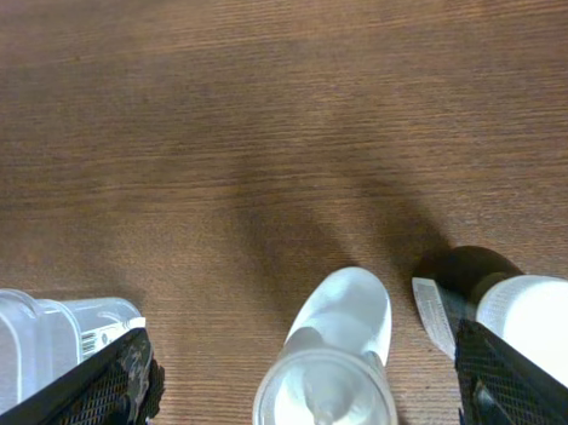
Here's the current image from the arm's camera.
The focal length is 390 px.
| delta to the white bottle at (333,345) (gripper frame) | right 0.4 inches, up 0.2 inches, back 0.2 inches |
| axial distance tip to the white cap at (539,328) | 0.4 inches |
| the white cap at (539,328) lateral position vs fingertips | right 2.7 inches |
